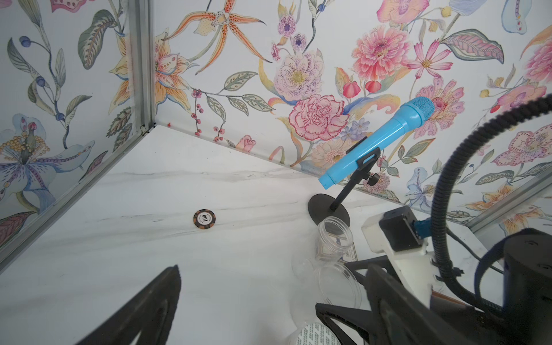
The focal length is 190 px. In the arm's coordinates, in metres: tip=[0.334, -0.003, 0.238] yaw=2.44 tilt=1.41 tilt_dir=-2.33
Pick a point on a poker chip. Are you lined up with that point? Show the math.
Poker chip: at (204, 217)
Spot straight below the gripper: below the picture
Offset right in the picture ≈ -0.057 m
Offset up in the picture ≈ 0.196 m
Picture right, in the arm's axes = (cos(yaw), sin(yaw)) = (cos(2.44), sin(2.44)) = (-0.764, 0.645)
Picture up, in the arm's axes = (-sin(yaw), cos(yaw)) = (-0.645, -0.764)
Move = offset right × picture right + offset up × picture up = -0.057 × (-0.764, 0.645) + 0.196 × (-0.645, -0.764) = (-0.083, -0.187) m
Goal = tip + move = (0.334, -0.003) + (-0.083, -0.187) = (0.251, -0.190) m
Distance to move = √((-0.083)² + (-0.187)²) = 0.205 m
Lined up (within 0.02 m)? 0.205 ≥ 0.02, so no
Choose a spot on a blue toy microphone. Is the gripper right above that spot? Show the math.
Blue toy microphone: at (415, 111)
Spot straight below the gripper: below the picture
Offset right in the picture ≈ 0.241 m
Offset up in the picture ≈ 0.277 m
Picture right, in the arm's axes = (cos(yaw), sin(yaw)) = (cos(2.44), sin(2.44)) = (-0.764, 0.645)
Picture up, in the arm's axes = (-sin(yaw), cos(yaw)) = (-0.645, -0.764)
Move = offset right × picture right + offset up × picture up = 0.241 × (-0.764, 0.645) + 0.277 × (-0.645, -0.764) = (-0.363, -0.056) m
Goal = tip + move = (0.334, -0.003) + (-0.363, -0.056) = (-0.029, -0.059) m
Distance to move = √((-0.363)² + (-0.056)²) = 0.367 m
Lined up (within 0.02 m)? 0.367 ≥ 0.02, so no
